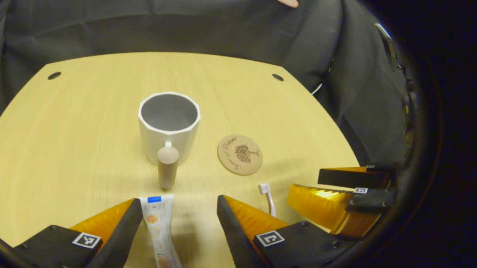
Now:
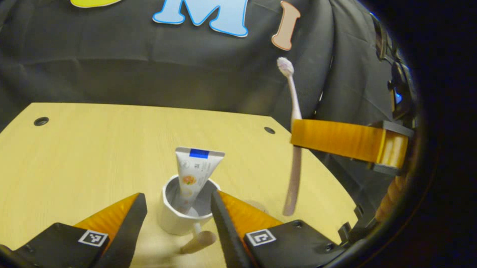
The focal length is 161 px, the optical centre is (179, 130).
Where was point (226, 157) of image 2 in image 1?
[228, 99]
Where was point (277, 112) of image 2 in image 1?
[288, 62]
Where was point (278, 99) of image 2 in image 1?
[289, 51]
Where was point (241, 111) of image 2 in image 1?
[249, 57]
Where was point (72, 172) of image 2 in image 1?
[74, 108]
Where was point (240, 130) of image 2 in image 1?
[246, 75]
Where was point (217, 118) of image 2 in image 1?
[224, 64]
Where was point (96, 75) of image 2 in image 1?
[103, 32]
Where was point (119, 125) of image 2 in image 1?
[123, 70]
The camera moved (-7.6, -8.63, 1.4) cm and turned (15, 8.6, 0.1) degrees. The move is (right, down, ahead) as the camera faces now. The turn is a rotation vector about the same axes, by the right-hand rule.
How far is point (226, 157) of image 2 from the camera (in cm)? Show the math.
In image 1: (228, 99)
Lens distortion: too large to triangulate
Depth ~ 46.1 cm
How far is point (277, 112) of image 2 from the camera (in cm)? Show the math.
In image 1: (288, 62)
Lens distortion: too large to triangulate
Depth ~ 75.2 cm
